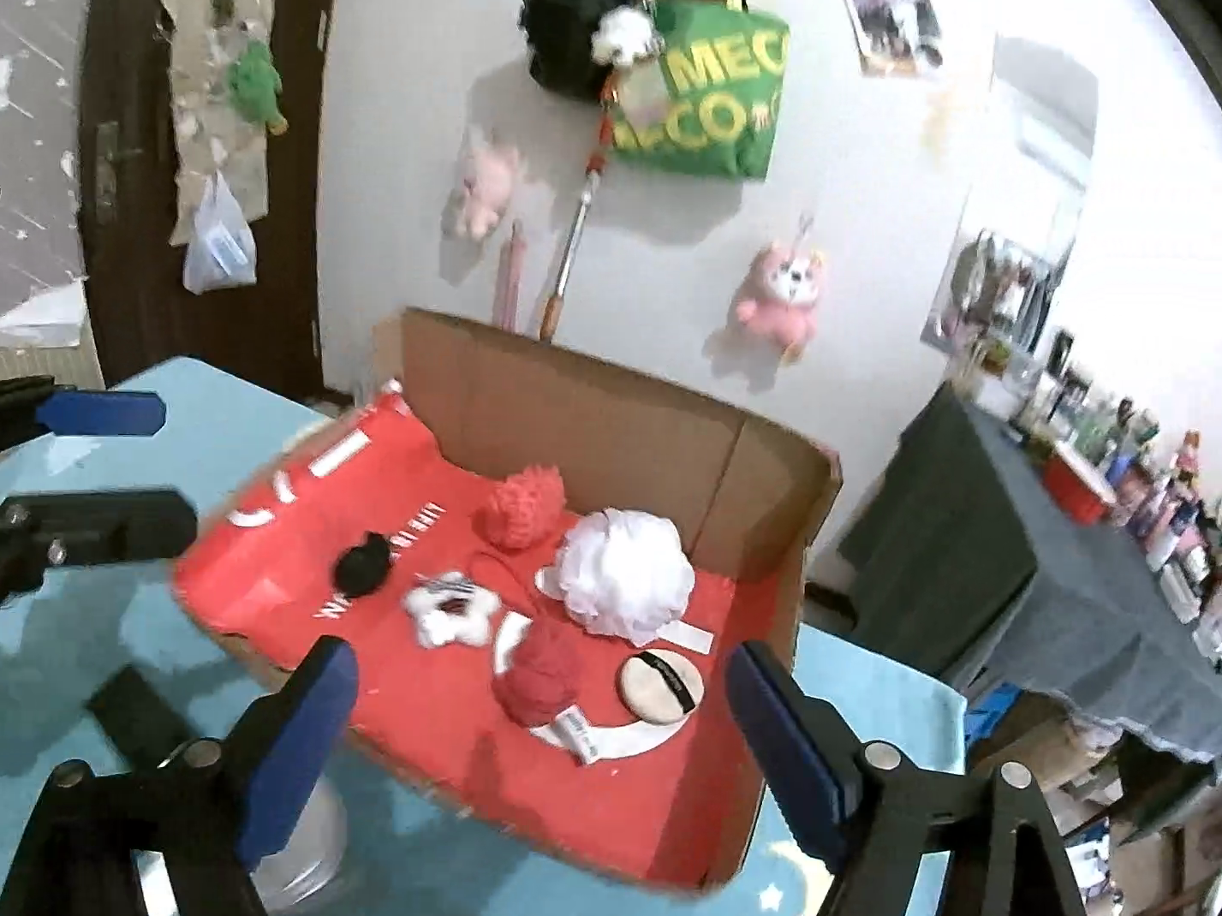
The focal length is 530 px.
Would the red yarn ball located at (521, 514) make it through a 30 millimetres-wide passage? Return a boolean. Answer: false
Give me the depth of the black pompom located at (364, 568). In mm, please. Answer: 333 millimetres
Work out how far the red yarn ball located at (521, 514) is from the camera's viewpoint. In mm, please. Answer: 360 millimetres
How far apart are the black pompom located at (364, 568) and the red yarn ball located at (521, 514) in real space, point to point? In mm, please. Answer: 112 millimetres
